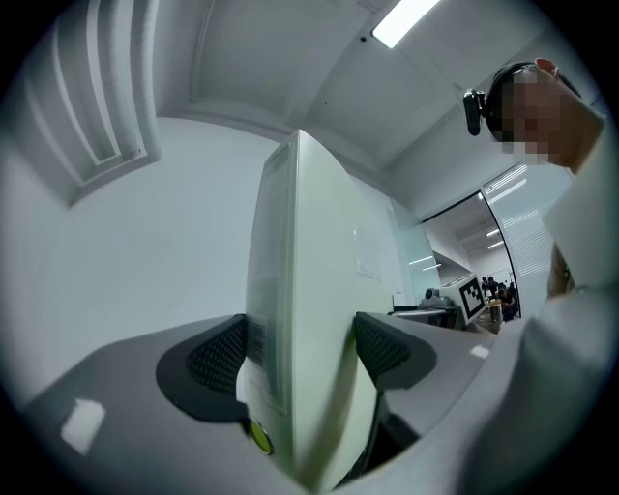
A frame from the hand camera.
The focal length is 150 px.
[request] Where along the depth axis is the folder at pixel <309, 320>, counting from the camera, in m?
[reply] 0.07 metres
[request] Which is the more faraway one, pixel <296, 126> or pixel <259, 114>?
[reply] Pixel <296, 126>
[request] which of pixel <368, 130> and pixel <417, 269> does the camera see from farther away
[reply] Pixel <368, 130>
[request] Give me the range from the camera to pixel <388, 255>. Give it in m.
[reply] 1.20 metres
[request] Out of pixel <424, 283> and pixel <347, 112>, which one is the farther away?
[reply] Pixel <347, 112>
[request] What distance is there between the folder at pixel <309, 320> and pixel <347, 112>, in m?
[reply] 2.38 metres
